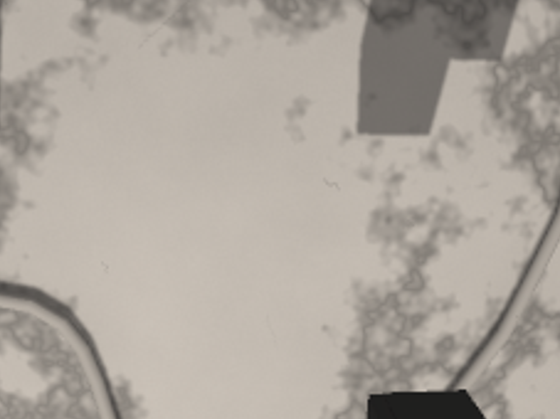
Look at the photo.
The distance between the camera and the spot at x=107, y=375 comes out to 20 cm.
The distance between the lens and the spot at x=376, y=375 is 21 cm.
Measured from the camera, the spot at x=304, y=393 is 21 cm away.
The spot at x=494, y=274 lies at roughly 20 cm from the camera.
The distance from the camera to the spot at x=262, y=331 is 20 cm.
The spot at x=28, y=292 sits 19 cm from the camera.
